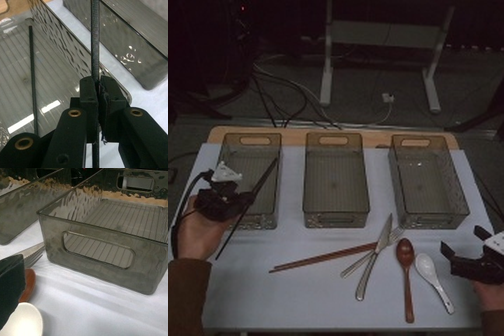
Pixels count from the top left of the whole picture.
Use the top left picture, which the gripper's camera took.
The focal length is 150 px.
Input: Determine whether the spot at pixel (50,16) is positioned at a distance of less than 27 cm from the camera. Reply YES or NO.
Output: YES
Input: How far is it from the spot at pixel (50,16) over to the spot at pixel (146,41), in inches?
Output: That's roughly 5.3 in.
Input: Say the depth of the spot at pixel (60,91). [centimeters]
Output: I'd estimate 23.2 cm.
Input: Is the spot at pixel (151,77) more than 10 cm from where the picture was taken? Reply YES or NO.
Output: YES
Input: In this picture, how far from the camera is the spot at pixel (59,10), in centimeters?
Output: I'd say 31.7 cm.
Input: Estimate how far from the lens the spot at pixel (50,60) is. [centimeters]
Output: Depth: 25.6 cm.
